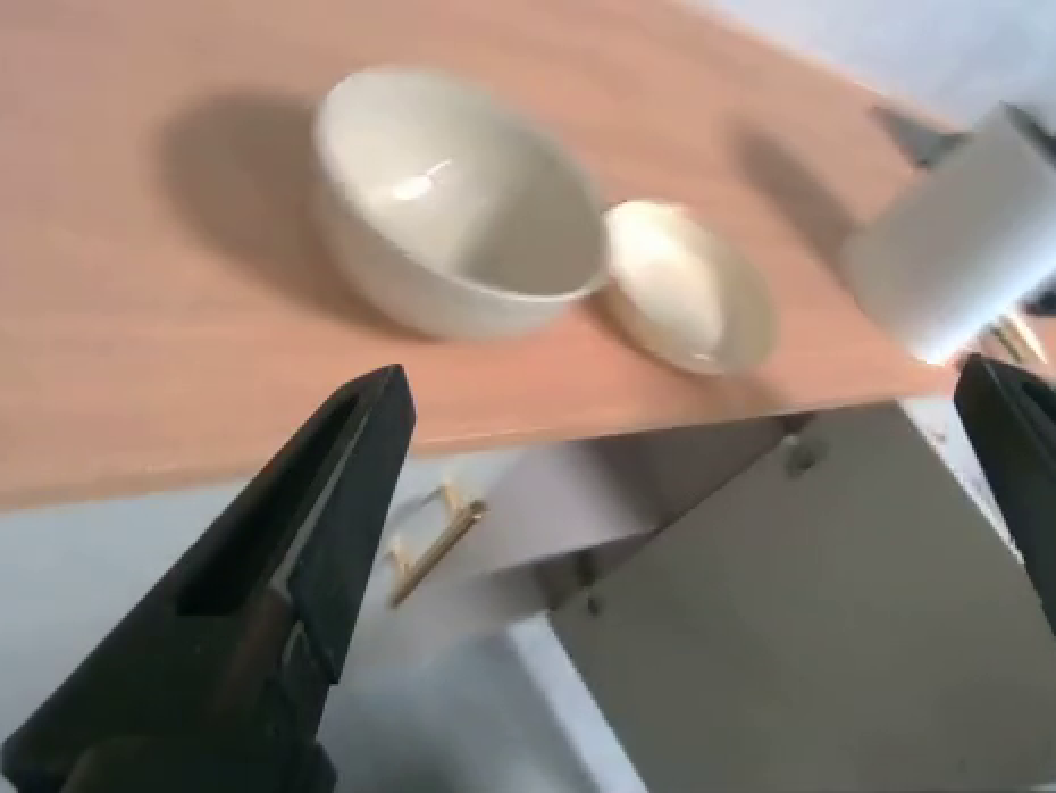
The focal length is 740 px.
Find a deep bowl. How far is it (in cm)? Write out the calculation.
Pixel: (455, 194)
Edges: (314, 204), (600, 204)
Apparent size = 600 - 314 = 286 px
Physical size ≈ 14.1 cm
Depth = focal length · physical size / apparent size = 740 · 14.1 / 286 = 36.5 cm
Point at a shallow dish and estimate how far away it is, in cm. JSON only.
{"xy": [689, 287], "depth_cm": 53.1}
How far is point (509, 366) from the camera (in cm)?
37.3
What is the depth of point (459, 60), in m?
0.541
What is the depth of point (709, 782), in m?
0.917
